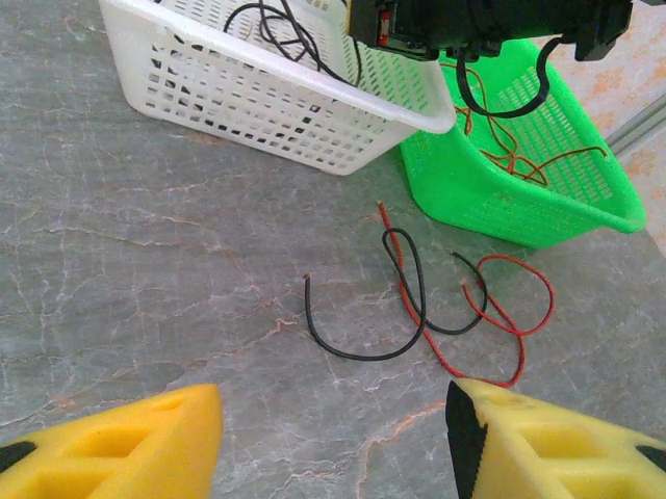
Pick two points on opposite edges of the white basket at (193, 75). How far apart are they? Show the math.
Actual size ≈ 22.0 cm
Edges: (106, 28), (439, 132)
Size in the image = √((439 - 106)² + (132 - 28)²) = 349 px
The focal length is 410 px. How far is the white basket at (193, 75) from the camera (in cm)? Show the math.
Distance = focal length · actual size / size in the image = 410 · 22.0 / 349 = 25.8 cm
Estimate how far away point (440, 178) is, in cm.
36.2
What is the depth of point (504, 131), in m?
0.570
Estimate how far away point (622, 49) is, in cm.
64.4
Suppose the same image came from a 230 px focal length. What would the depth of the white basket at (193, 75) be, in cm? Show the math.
Distance = focal length · actual size / size in the image = 230 · 22.0 / 349 = 14.5 cm
